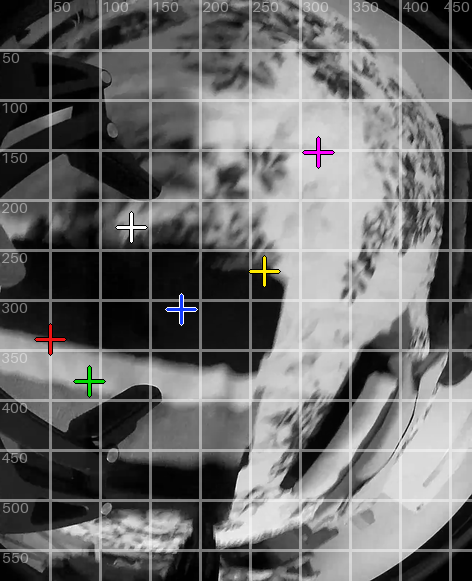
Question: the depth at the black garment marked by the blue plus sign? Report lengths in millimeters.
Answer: 176

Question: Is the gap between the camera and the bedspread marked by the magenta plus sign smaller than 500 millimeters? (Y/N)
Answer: Y

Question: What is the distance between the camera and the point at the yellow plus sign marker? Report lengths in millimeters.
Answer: 210

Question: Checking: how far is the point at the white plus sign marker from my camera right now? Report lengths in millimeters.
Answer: 164

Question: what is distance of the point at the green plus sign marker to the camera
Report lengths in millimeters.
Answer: 159

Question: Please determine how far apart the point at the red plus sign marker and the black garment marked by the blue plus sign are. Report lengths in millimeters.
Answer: 123

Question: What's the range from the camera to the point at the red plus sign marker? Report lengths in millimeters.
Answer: 143

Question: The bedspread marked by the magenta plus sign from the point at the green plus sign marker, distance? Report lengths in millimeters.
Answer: 339

